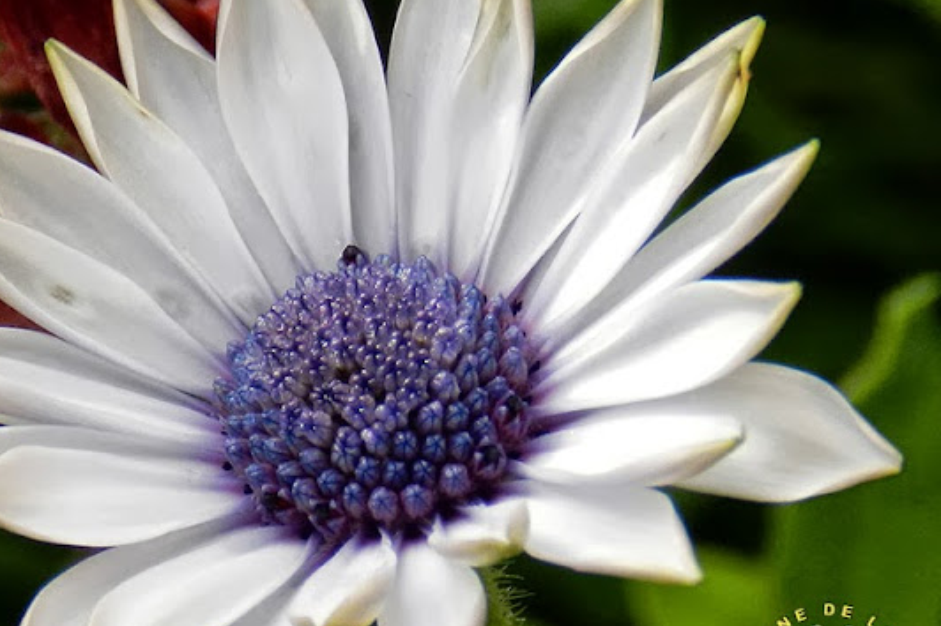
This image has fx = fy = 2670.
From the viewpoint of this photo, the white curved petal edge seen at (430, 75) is 13.6 cm away.
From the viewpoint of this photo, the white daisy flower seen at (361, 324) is 13.9 cm away.
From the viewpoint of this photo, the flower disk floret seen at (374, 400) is 13.7 cm away.
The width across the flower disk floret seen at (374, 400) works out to 1.6 cm.
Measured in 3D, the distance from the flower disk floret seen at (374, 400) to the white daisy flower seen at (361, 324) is 0.4 cm.
